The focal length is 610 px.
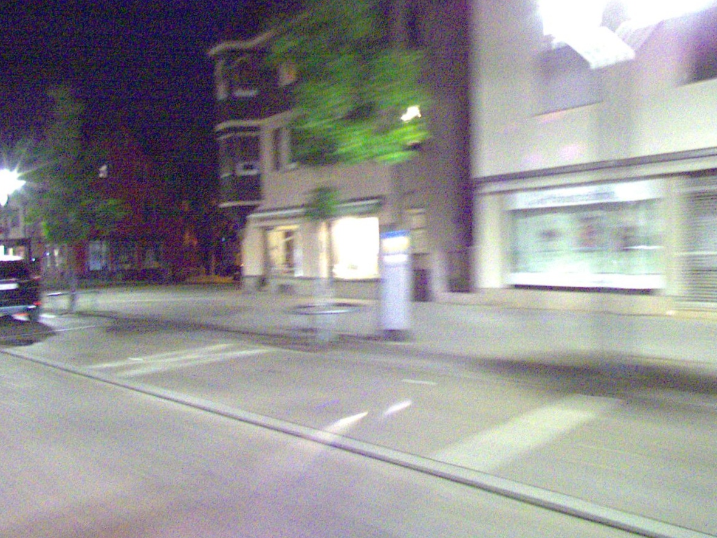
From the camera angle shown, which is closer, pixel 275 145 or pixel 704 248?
pixel 704 248

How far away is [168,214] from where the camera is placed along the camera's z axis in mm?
47028

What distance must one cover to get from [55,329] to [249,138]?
37.1 ft

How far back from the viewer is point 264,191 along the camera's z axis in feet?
76.9

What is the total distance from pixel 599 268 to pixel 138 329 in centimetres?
1008

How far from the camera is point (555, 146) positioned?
12976 millimetres

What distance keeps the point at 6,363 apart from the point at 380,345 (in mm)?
5761

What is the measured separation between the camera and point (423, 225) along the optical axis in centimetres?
1846

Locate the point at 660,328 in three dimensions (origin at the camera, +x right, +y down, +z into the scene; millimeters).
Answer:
(5056, 976, 9669)

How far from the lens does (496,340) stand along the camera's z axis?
9.45 meters

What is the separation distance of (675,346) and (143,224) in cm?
4685

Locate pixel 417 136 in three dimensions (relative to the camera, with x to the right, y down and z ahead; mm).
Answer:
(1013, -2197, 10240)

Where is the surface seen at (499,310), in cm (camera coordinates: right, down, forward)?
(318, 91, 1332)

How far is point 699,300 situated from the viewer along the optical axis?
427 inches

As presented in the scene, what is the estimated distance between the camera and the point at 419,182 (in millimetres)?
18275

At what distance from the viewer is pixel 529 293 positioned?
13.9 metres

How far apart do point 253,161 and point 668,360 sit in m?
19.0

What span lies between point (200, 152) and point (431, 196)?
3067 centimetres

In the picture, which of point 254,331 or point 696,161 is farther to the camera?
point 254,331

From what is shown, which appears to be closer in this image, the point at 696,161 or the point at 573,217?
the point at 696,161

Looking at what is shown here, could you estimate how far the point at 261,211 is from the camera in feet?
76.7

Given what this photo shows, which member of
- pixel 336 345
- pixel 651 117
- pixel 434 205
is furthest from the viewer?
pixel 434 205

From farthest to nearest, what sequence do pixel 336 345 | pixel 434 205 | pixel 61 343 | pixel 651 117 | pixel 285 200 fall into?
pixel 285 200 → pixel 434 205 → pixel 61 343 → pixel 651 117 → pixel 336 345
